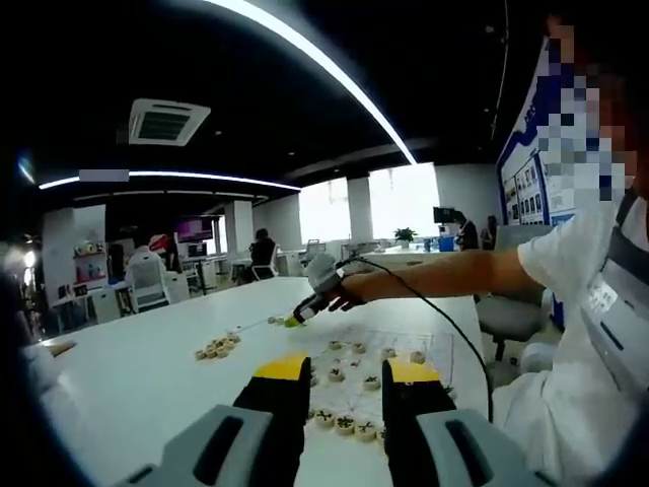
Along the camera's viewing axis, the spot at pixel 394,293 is 0.4 metres out.
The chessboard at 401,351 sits 0.4 metres from the camera.
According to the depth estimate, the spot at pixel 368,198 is 5.2 metres from the camera.
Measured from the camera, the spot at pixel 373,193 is 5.1 metres away.
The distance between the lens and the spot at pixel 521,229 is 1.1 metres.
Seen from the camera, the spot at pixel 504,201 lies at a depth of 3.4 metres.
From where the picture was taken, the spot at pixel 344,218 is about 5.6 metres away.
